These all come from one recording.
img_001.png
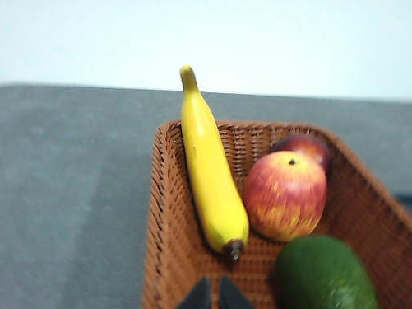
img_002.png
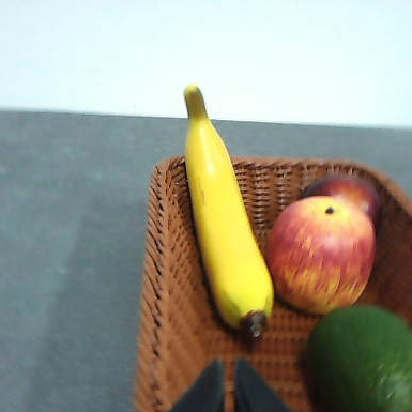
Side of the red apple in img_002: right.
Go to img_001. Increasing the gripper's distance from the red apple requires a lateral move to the left.
